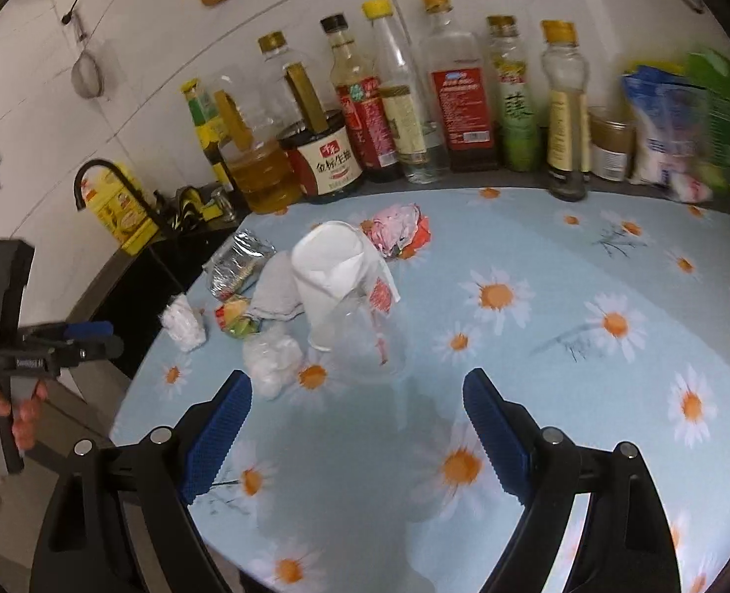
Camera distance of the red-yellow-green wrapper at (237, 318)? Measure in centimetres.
28 centimetres.
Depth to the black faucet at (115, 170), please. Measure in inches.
19 inches.
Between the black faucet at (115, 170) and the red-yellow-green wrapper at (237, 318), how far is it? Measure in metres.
0.58 metres.
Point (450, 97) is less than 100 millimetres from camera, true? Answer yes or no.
No.
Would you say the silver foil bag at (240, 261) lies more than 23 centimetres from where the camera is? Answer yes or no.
Yes.
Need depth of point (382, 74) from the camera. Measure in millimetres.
284 millimetres.
